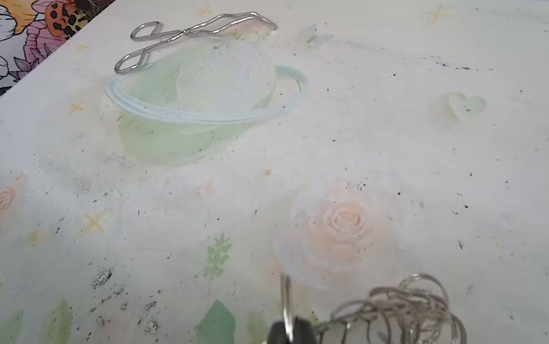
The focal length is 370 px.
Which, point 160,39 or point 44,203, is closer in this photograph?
point 44,203

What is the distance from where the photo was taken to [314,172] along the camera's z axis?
0.339 m

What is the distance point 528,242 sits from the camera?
10.29 inches

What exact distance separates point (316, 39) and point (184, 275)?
0.290 meters

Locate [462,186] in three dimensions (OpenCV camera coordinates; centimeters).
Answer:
(15.4, 1.0, 29.5)

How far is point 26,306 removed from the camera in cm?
34.5

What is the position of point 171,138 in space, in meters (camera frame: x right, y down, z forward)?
(-0.113, -0.036, 0.409)

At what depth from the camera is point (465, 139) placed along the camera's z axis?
316mm

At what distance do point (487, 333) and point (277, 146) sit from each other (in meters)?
0.219

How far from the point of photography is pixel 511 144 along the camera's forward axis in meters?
0.302

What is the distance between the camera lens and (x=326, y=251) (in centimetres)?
29.8

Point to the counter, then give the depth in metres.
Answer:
(513, 182), 0.286 metres

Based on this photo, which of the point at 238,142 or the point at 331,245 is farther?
the point at 238,142

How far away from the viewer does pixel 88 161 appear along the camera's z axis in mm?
424

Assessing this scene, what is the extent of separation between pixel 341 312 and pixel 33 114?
1.528ft

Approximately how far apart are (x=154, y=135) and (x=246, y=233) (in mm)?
171

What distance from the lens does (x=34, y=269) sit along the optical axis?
1.193 feet

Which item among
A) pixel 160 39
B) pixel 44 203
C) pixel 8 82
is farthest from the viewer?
pixel 8 82
